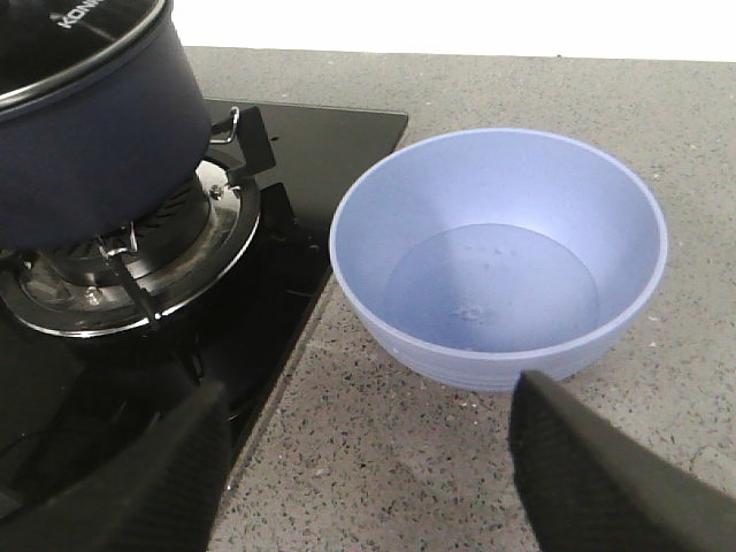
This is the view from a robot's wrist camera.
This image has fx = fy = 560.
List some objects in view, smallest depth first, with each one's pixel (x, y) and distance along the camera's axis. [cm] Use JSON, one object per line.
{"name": "light blue bowl", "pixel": [477, 259], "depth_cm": 31.8}
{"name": "black gas stove", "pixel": [231, 276], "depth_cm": 35.4}

